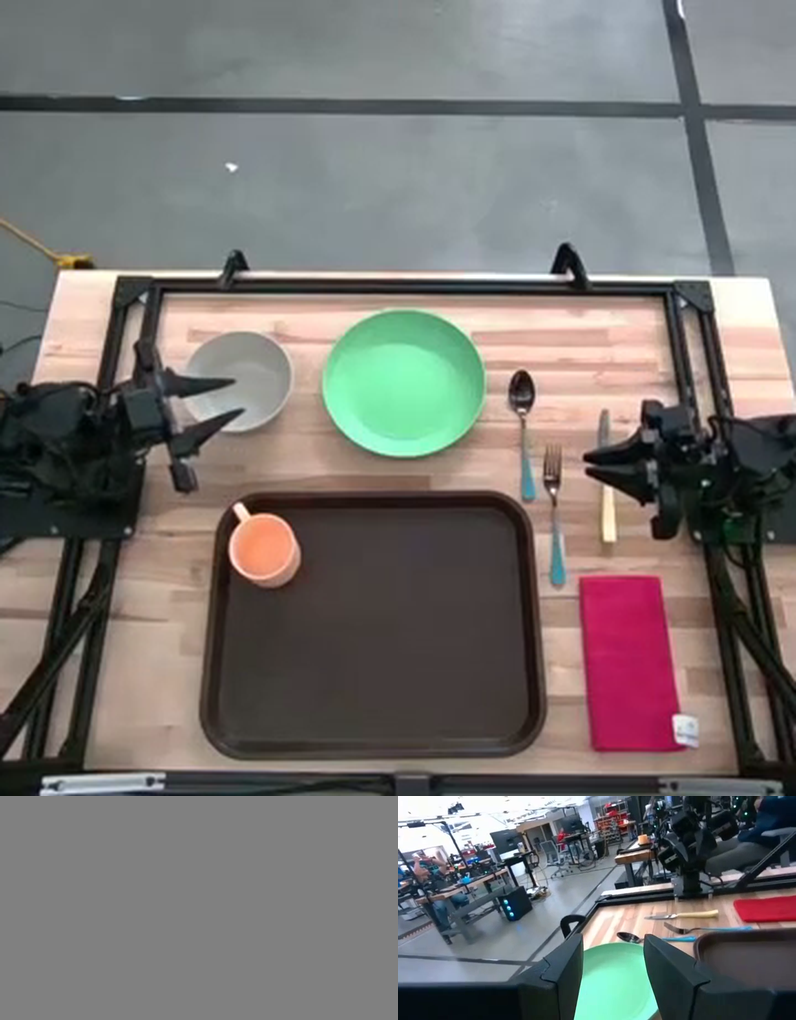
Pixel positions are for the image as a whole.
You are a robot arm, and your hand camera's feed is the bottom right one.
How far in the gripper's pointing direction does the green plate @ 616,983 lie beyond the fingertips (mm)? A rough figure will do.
about 260 mm
